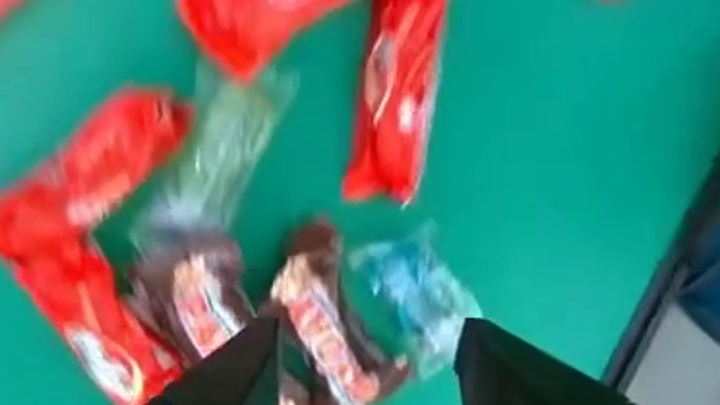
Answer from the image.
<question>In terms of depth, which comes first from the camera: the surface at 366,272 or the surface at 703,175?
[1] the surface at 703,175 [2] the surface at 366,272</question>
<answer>[2]</answer>
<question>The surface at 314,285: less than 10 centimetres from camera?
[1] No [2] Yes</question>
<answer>[1]</answer>
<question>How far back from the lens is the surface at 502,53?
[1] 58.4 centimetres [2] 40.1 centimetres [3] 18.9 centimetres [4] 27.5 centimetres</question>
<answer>[4]</answer>
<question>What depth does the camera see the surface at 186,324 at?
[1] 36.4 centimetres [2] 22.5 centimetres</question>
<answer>[2]</answer>
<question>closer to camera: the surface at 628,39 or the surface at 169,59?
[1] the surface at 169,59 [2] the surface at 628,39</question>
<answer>[1]</answer>
